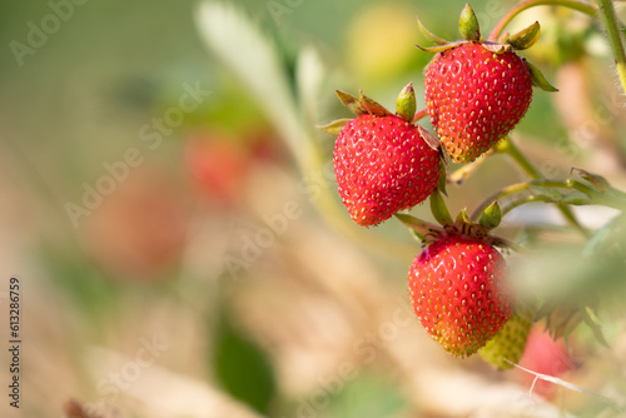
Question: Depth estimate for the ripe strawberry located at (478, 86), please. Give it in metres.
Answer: That's 0.303 m.

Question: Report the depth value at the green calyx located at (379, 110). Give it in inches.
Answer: It's about 12.5 in away.

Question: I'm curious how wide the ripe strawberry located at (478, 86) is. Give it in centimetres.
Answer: Something like 2.6 cm.

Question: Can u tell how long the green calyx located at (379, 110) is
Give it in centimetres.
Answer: Estimated 3.0 cm.

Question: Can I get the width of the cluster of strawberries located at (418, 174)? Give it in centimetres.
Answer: roughly 5.7 cm

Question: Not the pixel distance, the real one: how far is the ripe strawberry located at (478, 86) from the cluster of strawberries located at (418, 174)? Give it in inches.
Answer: Best guess: 1.0 in.

